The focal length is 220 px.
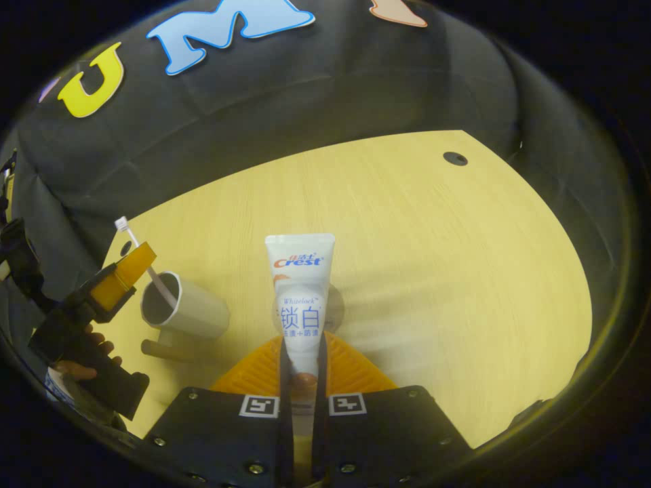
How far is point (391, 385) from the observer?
3.03 inches

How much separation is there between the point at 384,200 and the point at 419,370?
0.259m

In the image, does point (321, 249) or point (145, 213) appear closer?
point (321, 249)

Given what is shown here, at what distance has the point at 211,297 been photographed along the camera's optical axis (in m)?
0.228

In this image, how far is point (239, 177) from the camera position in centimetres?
43.4

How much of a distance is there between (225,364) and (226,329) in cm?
5.1

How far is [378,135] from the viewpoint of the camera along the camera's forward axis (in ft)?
1.515

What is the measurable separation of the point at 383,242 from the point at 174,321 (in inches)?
10.22

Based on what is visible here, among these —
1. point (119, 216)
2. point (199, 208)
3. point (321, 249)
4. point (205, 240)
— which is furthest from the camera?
point (119, 216)

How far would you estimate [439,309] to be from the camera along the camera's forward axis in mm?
209

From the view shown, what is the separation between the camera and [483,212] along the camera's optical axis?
27.1 cm

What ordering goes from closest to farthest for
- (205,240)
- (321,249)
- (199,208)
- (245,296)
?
(321,249) → (245,296) → (205,240) → (199,208)

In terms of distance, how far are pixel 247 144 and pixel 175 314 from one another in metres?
0.453

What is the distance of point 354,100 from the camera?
1.258ft

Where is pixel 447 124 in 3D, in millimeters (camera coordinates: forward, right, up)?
(429, 333, 358)

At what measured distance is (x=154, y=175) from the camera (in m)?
0.448

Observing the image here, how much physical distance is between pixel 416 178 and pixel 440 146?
16.3 centimetres

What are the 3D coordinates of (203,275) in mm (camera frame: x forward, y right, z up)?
(287, -183, -54)

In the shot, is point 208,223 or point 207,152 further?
point 207,152

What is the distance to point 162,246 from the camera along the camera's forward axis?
0.346 metres

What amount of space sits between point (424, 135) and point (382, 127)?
105mm

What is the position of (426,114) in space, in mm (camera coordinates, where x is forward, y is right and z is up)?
(409, 261, 364)

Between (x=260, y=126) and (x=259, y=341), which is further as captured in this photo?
(x=260, y=126)
